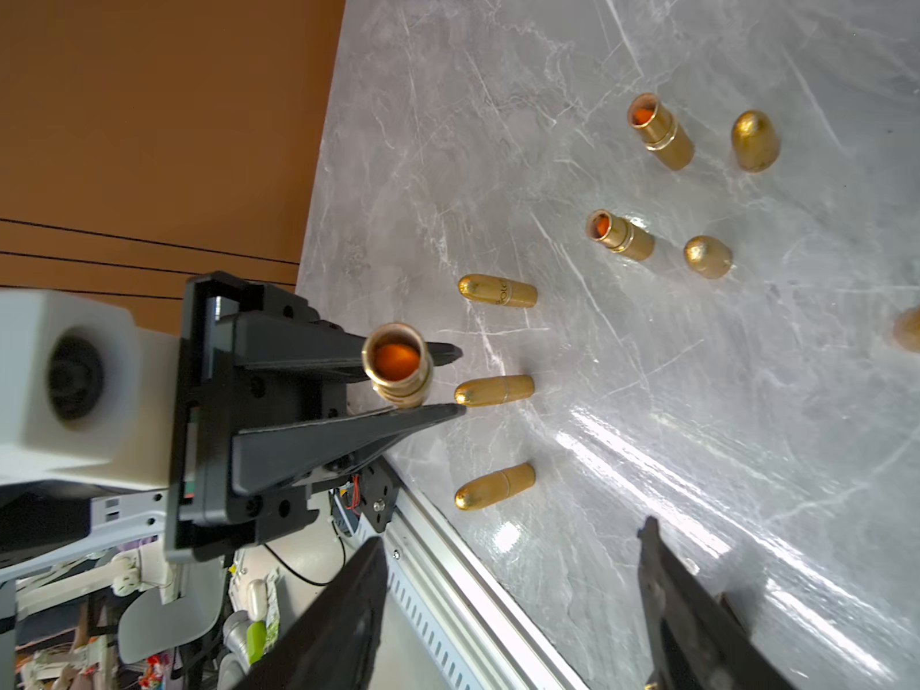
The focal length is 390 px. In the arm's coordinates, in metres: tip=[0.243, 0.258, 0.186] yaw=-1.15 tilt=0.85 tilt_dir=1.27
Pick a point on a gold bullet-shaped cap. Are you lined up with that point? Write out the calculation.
Gold bullet-shaped cap: pixel (488, 490)
Where the gripper would land if lowered straight down: (707, 444)
Gap right in the picture ≈ -0.128 m
Gap up in the picture ≈ -0.039 m
Picture right, in the arm's axes = (cos(yaw), sin(yaw)) = (cos(-1.15), sin(-1.15)) = (0.408, -0.913)
Picture up, in the arm's axes = (-sin(yaw), cos(yaw)) = (0.913, 0.408)
Move = gap right * picture right + gap up * picture up = -0.128 * (0.408, -0.913) + (-0.039) * (0.913, 0.408) = (-0.088, 0.101) m
Target = tip + move = (0.243, 0.258) + (-0.088, 0.101) = (0.155, 0.359) m
Distance to move = sqrt((-0.088)^2 + 0.101^2) = 0.134 m
Lined up (within 0.02 m)? 0.134 >= 0.02, so no
